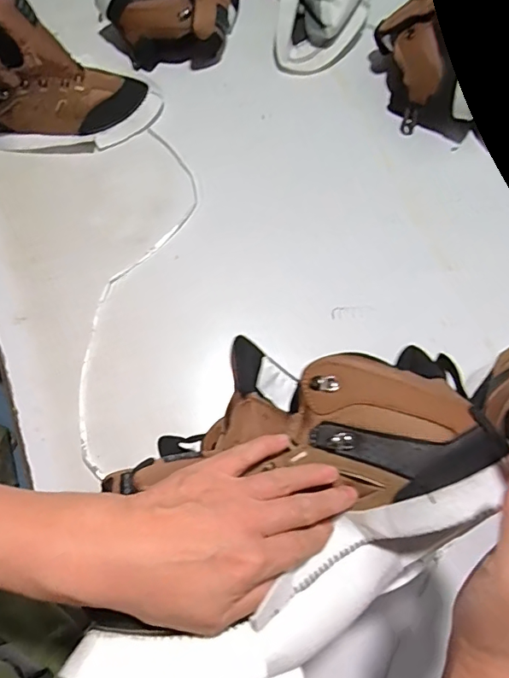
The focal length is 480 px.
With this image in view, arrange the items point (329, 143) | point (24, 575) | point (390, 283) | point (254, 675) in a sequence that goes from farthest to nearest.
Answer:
1. point (329, 143)
2. point (390, 283)
3. point (254, 675)
4. point (24, 575)

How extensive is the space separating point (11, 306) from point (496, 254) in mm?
637

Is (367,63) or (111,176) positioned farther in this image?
(367,63)

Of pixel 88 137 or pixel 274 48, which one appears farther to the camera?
pixel 274 48

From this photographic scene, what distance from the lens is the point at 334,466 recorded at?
313mm

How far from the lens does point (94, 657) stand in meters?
0.243

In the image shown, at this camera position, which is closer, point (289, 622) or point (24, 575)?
point (24, 575)

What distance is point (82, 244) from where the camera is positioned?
63.5 centimetres

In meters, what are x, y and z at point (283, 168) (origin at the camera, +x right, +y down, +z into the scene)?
(0.038, -0.240, 0.690)

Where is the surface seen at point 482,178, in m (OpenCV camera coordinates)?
(0.313, -0.220, 0.694)

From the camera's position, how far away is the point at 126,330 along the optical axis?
0.602 meters

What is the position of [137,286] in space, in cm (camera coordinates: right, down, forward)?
(-15.5, -6.8, 61.9)

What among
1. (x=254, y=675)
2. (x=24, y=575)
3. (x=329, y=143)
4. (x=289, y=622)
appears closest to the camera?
(x=24, y=575)

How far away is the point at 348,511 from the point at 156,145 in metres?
0.584

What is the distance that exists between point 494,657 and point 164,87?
76.4 centimetres

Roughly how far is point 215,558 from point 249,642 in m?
0.063

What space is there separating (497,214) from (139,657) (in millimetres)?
669

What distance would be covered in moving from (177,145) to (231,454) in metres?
0.550

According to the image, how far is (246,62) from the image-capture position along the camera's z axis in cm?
74.8

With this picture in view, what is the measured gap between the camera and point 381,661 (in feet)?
1.623

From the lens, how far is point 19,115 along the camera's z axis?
0.647 metres

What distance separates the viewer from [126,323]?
0.604 metres

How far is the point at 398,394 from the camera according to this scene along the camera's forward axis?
0.316m
